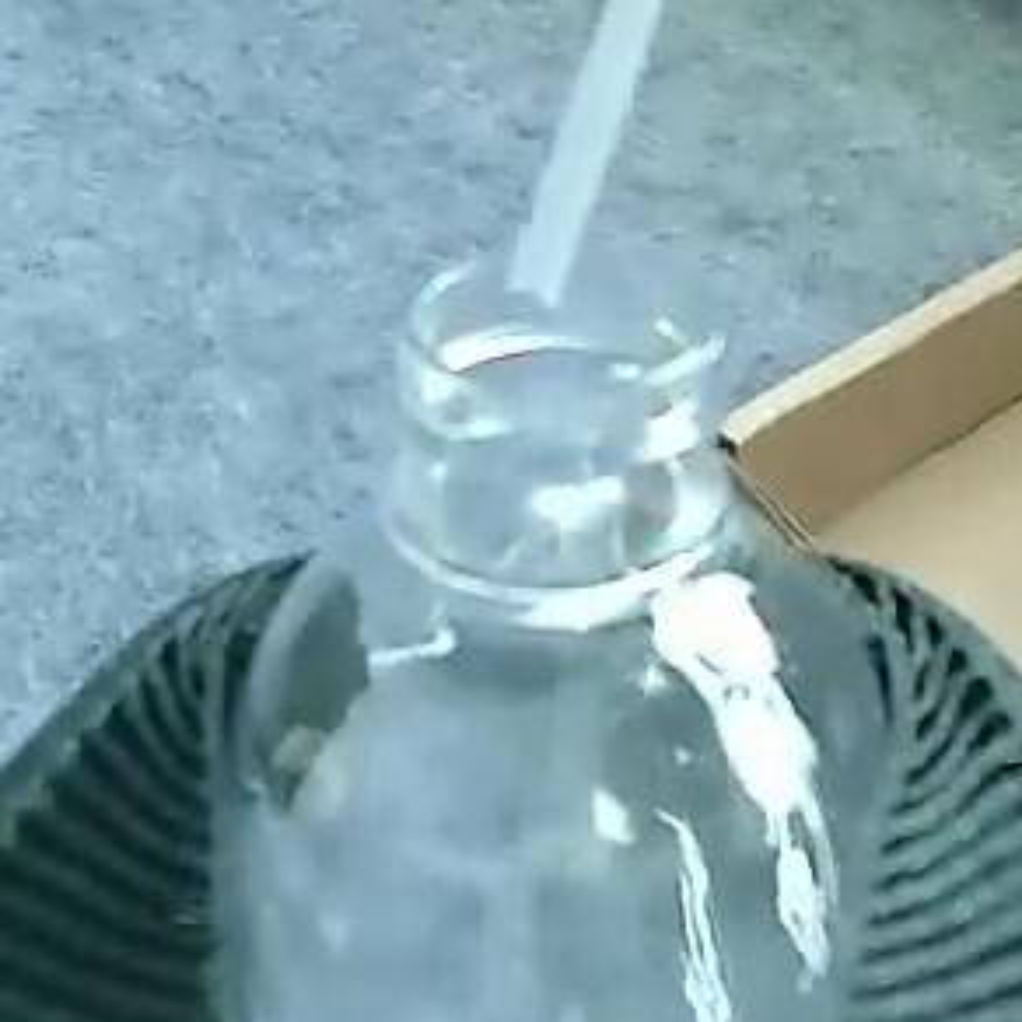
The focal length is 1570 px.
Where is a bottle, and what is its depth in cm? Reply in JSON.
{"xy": [554, 726], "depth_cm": 10.3}
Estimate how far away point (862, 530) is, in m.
0.280
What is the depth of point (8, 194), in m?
0.318
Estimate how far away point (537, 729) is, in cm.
10.3
